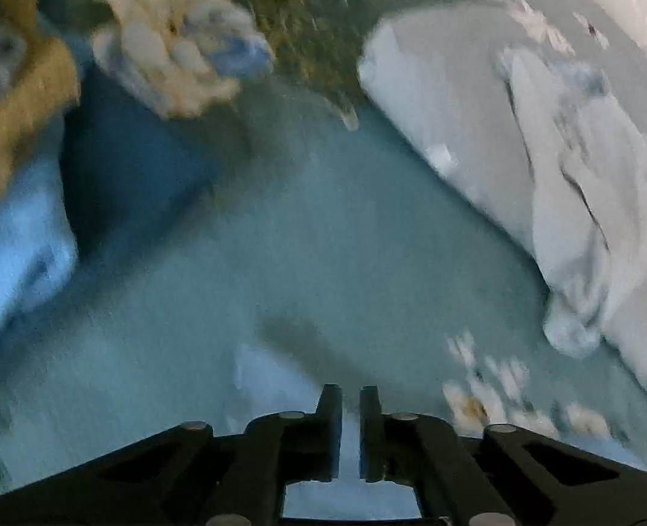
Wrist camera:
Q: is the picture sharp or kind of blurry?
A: it's fairly soft and blurry, with fine details smeared.
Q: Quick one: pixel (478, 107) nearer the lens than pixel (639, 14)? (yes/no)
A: Yes
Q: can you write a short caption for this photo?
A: a black gripper hovers over a teal surface with rumpled fabrics around its edges.
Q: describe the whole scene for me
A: the view looks down on a teal, cloth-like surface, with the two black jaws of a gripper at the bottom. blue and mustard-yellow fabric sits at the left, and a pale grey and white bundle of cloth is at the upper right. there are also patches with a floral look near the top and at the lower right.
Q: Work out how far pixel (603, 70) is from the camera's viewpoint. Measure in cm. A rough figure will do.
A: 69 centimetres
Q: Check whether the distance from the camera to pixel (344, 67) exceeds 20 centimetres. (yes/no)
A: Yes
